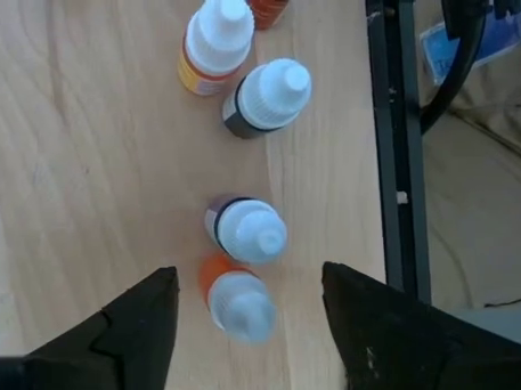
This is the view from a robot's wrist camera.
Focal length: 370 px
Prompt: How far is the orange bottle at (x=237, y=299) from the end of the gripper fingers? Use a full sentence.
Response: The orange bottle at (x=237, y=299) lies roughly 0.014 m from the fingertips.

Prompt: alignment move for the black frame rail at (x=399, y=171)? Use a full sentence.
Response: To point right at the black frame rail at (x=399, y=171), I need to shift 0.064 m right and 0.019 m up.

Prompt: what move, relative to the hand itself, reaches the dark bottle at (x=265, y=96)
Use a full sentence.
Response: The end effector reaches the dark bottle at (x=265, y=96) with its fingertips after moving 0.003 m right, 0.050 m up and 0.000 m forward.

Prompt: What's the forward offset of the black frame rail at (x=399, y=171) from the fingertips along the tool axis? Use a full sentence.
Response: For the fingertips to be even with the black frame rail at (x=399, y=171), the arm must advance 0.048 m.

